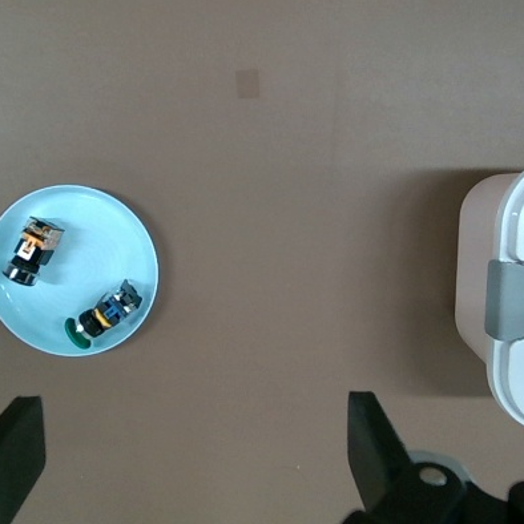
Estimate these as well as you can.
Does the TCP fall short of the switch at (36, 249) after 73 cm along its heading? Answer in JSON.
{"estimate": false}
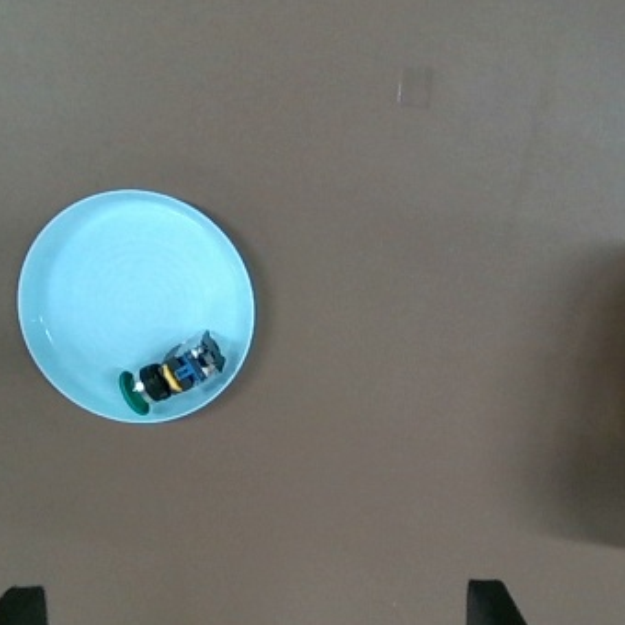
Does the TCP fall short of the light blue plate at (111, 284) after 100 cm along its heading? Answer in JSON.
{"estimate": false}
